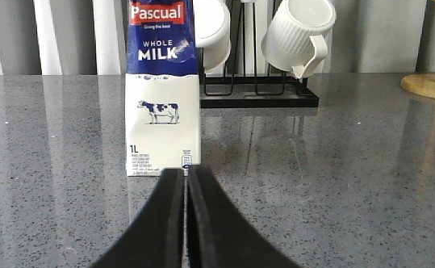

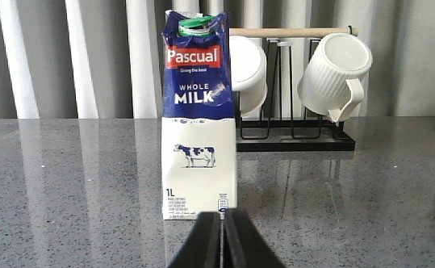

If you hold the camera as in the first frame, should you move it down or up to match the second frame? Up
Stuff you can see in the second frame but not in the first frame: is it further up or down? Up
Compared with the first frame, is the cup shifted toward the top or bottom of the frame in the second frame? Bottom
